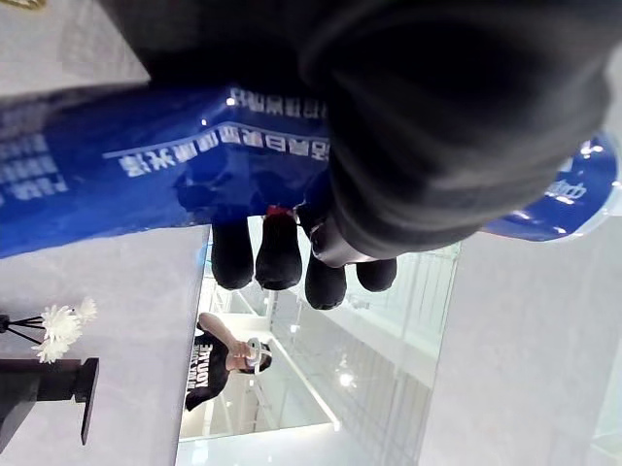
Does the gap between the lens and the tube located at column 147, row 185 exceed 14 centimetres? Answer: No
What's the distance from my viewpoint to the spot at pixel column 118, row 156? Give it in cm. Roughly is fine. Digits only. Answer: 8
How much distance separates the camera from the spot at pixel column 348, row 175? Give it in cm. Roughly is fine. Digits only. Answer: 6
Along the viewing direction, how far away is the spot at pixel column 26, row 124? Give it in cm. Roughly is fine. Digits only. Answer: 8
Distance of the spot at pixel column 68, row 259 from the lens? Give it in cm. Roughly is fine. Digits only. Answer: 38
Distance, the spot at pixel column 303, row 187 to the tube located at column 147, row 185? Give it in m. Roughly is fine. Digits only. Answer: 0.05
